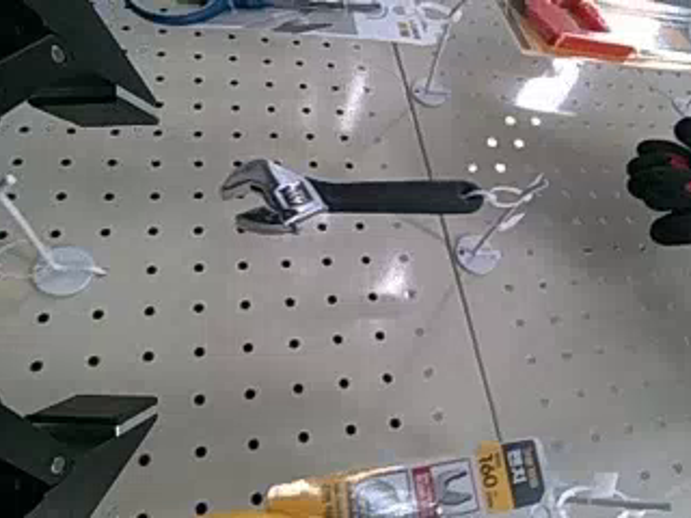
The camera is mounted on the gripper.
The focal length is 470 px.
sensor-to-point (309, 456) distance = 27.3 centimetres
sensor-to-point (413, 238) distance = 35.9 centimetres
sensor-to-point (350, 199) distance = 25.5 centimetres
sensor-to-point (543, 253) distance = 37.7 centimetres
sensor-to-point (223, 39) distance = 42.2 centimetres
